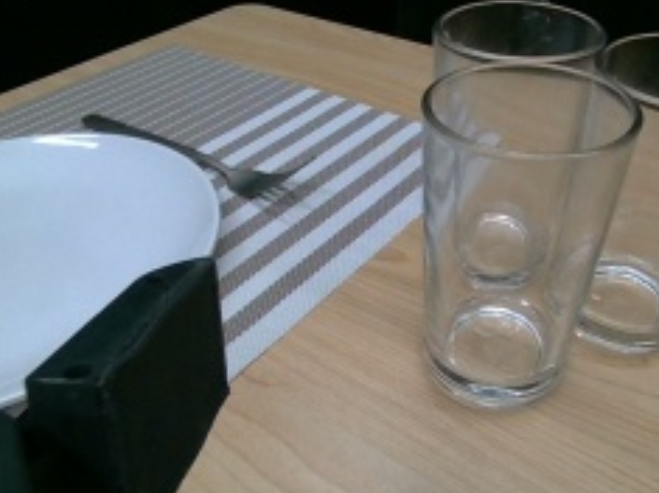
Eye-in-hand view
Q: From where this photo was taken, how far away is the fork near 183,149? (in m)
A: Roughly 0.374 m.
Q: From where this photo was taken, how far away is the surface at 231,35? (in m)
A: Roughly 0.541 m.
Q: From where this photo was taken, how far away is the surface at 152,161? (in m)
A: Roughly 0.349 m.
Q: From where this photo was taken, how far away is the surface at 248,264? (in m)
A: Roughly 0.298 m.
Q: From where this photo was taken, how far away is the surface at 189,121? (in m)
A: Roughly 0.418 m.
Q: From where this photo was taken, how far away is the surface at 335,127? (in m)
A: Roughly 0.403 m.
